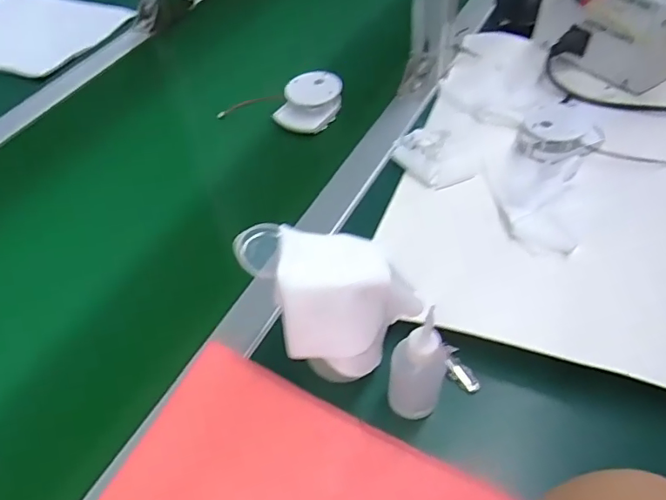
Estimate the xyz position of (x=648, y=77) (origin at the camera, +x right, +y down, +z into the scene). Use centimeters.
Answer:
(36.1, -19.7, 61.9)

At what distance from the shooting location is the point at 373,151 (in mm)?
592

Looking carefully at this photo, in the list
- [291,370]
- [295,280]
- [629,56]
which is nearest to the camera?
[295,280]

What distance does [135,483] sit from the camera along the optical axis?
0.352 meters

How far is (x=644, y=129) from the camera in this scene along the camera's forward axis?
0.559 metres

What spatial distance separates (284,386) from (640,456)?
10.51 inches

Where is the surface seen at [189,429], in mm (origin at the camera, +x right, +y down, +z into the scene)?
(-102, 128, 376)

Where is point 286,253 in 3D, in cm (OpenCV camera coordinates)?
(-3.0, 0.3, 33.9)

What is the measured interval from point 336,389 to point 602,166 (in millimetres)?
341

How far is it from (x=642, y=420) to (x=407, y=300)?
0.622ft

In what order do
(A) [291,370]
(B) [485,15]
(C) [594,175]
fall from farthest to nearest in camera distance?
1. (B) [485,15]
2. (C) [594,175]
3. (A) [291,370]

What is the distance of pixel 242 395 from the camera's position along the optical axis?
15.45 inches

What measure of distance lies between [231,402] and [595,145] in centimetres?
43.7

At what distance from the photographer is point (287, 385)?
39.7 centimetres

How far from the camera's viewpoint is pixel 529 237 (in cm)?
47.2

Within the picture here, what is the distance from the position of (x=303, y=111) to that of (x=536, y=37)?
31.8 cm

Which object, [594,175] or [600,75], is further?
[600,75]

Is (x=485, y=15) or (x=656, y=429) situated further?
(x=485, y=15)

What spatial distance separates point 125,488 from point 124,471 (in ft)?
0.035

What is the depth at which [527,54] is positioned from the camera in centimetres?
68.3

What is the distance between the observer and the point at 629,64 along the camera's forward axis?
61.1cm

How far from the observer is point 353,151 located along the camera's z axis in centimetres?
60.1

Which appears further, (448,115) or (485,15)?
(485,15)
